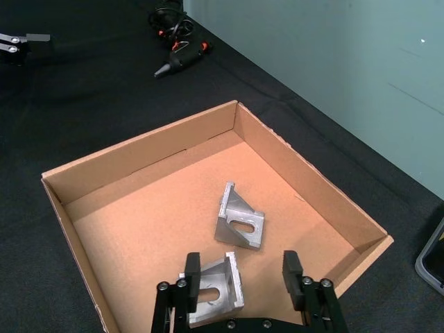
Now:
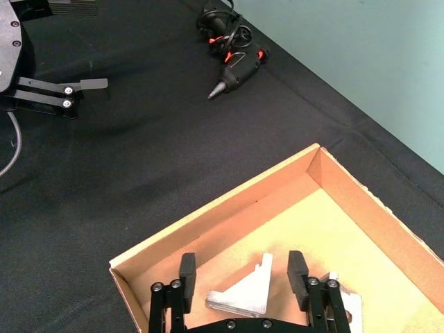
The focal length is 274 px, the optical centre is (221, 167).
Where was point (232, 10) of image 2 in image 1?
[179, 9]
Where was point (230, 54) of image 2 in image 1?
[176, 43]
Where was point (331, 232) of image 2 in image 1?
[248, 173]
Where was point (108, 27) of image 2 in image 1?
[74, 26]
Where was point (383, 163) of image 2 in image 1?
[302, 125]
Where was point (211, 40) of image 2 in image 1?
[160, 32]
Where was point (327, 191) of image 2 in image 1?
[248, 143]
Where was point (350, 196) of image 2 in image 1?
[263, 141]
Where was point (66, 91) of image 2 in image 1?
[14, 41]
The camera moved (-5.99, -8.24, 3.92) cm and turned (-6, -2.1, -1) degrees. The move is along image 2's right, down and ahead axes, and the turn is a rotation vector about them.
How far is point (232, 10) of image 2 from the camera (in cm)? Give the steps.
Match in image 1: (179, 9)
Lens distortion: small
With the camera's turn undone = (179, 9) rotated by (6, 2.1, 1) degrees = (190, -32)
Shift in x = 190 − 232 = -42 px
Pixels from centre = 190 − 221 = -31 px
Depth = (focal length × move right − pixels from centre × move ahead) / shift = (274 × (-5.99) − (-31) × 3.92) / (-42) = (-1641.26 − (-121.52)) / (-42) = -1519.74 / (-42) = 36.2 cm
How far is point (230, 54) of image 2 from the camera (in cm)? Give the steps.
Match in image 1: (176, 43)
Lens distortion: small
With the camera's turn undone = (176, 43) rotated by (6, 2.1, 1) degrees = (187, 7)
Shift in y = 7 − 54 = -47 px
Pixels from centre = 7 − 167 = -160 px
Depth = (focal length × move down − pixels from centre × move ahead) / shift = (274 × (-8.24) − (-160) × 3.92) / (-47) = (-2257.76 − (-627.2)) / (-47) = -1630.56 / (-47) = 34.7 cm
